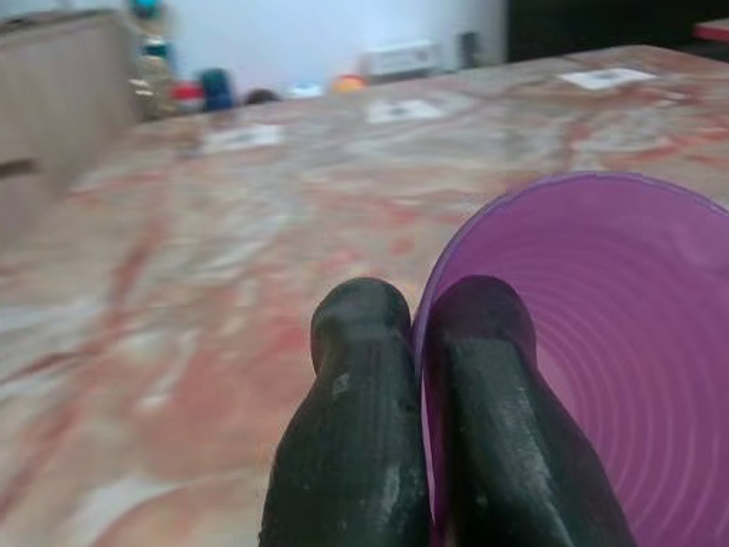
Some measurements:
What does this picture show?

Two dark gripper fingers pinch the rim of a purple, round, hollow container above a marble-patterned surface.

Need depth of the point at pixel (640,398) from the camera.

13.2 cm

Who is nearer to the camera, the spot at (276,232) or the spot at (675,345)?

The spot at (675,345)

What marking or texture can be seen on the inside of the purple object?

It has a series of concentric curved ridges or rings.

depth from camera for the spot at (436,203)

48.4 cm

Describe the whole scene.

A gripper with two dark fingers holds the edge of a purple, open container in the foreground. Beneath it spreads a glossy-looking surface with red, white and beige marbling, with a few white patches lying on it. In the blurry background are a pale wall, a row of small colourful objects and a light wooden piece of furniture on the left.

